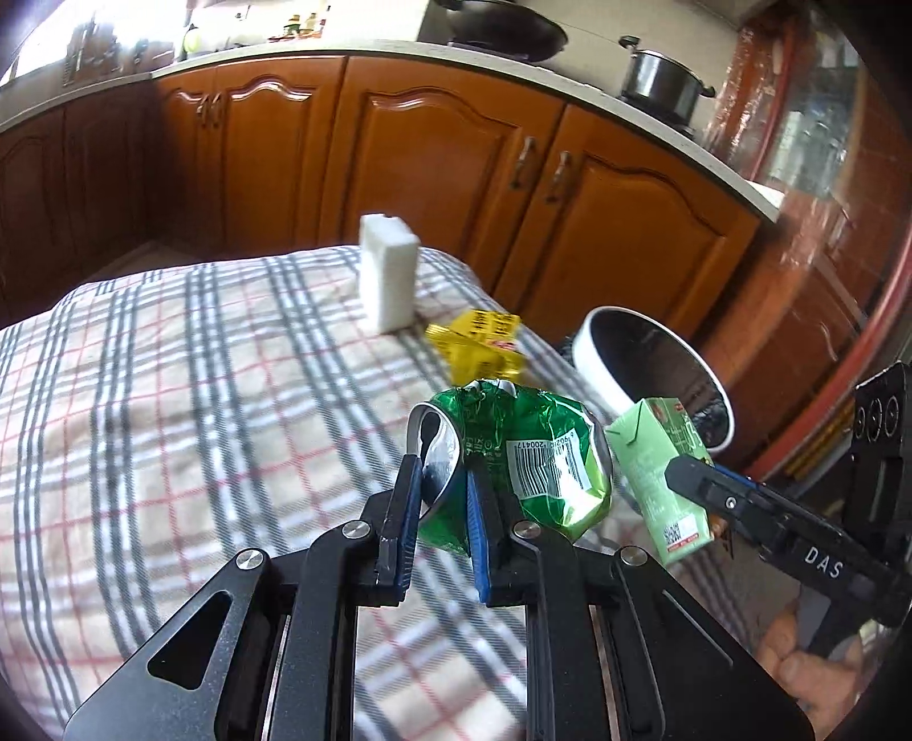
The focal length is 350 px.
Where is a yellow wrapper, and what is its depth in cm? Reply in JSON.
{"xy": [479, 341], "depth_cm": 23.1}
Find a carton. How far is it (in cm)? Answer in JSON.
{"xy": [661, 473], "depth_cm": 14.4}
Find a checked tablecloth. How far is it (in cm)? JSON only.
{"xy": [199, 399], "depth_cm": 18.3}
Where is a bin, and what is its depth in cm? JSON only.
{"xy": [655, 375], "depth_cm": 39.9}
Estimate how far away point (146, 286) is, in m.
0.229
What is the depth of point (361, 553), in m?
0.073
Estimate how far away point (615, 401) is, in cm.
26.1
